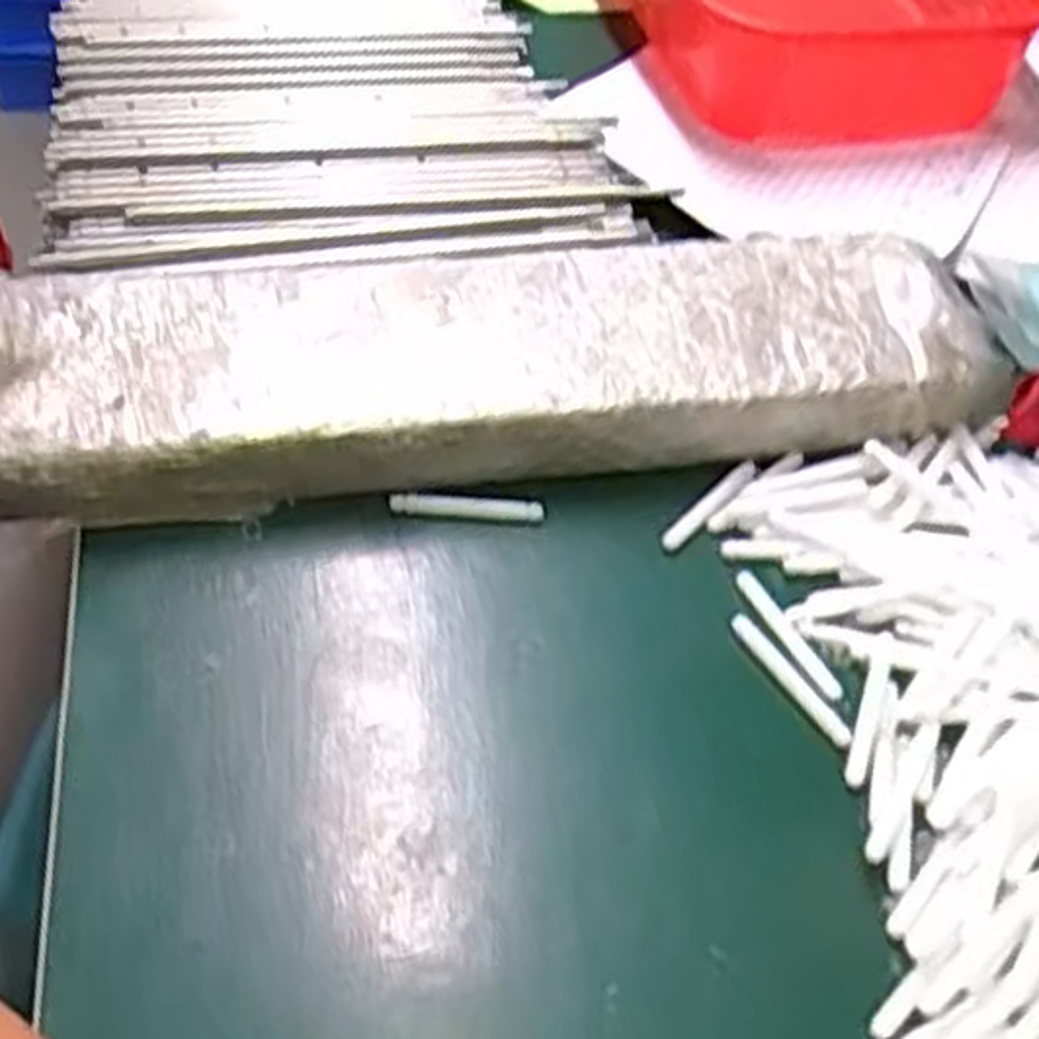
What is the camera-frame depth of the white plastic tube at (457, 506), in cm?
52.3
